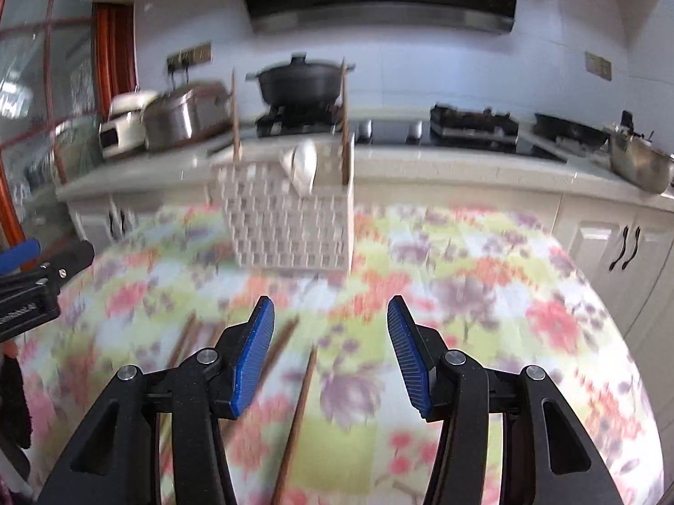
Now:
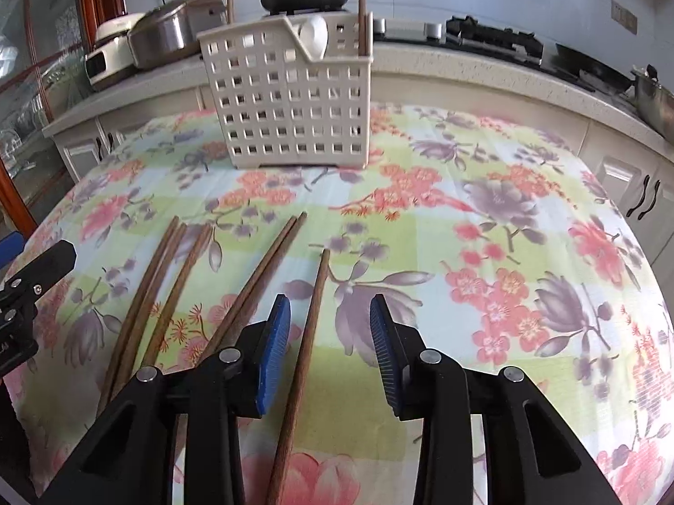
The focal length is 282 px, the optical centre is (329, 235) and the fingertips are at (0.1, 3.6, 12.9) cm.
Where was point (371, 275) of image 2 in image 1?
[348, 367]
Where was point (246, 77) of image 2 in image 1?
[251, 199]
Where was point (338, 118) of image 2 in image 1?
[325, 238]
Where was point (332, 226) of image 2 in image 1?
[320, 329]
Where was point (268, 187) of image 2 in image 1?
[269, 292]
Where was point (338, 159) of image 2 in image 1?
[326, 270]
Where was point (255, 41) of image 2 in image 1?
[257, 172]
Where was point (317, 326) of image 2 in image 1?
[306, 403]
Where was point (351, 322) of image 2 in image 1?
[331, 399]
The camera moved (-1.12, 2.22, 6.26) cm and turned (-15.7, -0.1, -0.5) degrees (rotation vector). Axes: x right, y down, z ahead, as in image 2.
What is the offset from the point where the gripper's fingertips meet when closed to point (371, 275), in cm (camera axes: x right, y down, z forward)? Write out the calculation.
In image 1: (348, 367)
Lens distortion: small
With the camera's turn undone = (348, 367) rotated by (15.7, 0.1, 0.5) degrees = (346, 282)
Shift in x = 346 − 371 = -25 px
Pixels from centre = 346 − 329 = 17 px
Depth = (focal length × move right − pixels from centre × move ahead) ÷ shift = (282 × (-1.12) − 17 × 6.26) ÷ (-25) = (-315.84 − 106.42) ÷ (-25) = -422.26 ÷ (-25) = 16.9 cm
Right of the camera = (x − centre x) × depth ÷ focal length = (371 − 329) × 16.9 ÷ 282 = 2.5 cm
Down from the camera = (y − centre y) × depth ÷ focal length = (275 − 235) × 16.9 ÷ 282 = 2.4 cm
From the fingertips = (right, down, depth) − fingertips = (2.5, 2.4, 16.9) − (0.1, 3.6, 12.9) = (2.4, -1.2, 4.0) cm
Between the fingers? no
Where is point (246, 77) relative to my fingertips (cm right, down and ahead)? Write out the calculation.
In image 1: (251, 199)
Lens distortion: too large to triangulate
Depth by eye ≈ 20.5 cm
Right of the camera ≈ -7.1 cm
Down from the camera ≈ -13.5 cm
From the fingertips = (right, down, depth) − fingertips = (-7.1, -13.5, 20.5) − (0.1, 3.6, 12.9) = (-7.2, -17.1, 7.6) cm
Between the fingers? no
